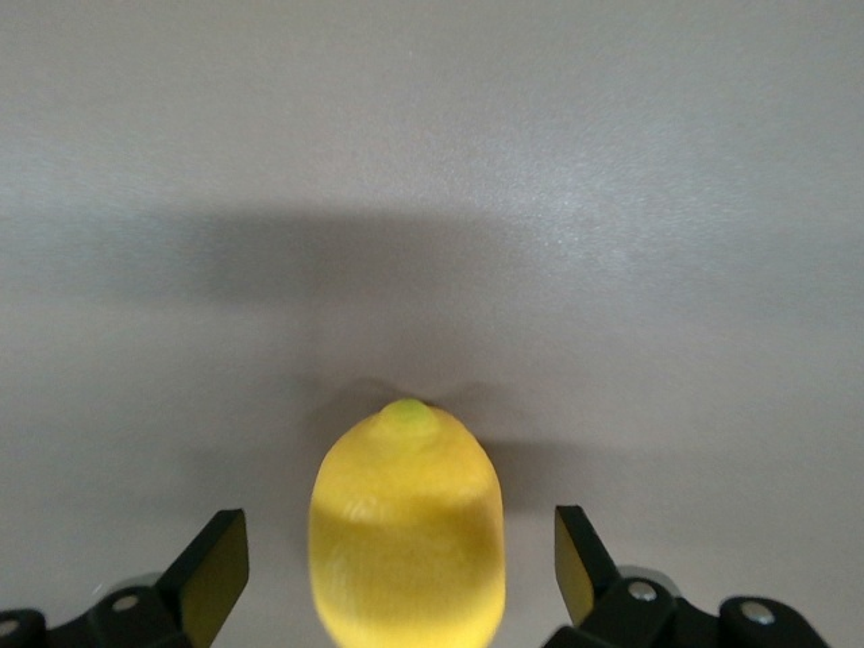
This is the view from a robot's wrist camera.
Are the gripper fingertips closer than 5 centimetres to the lemon at pixel x=408, y=527?
yes
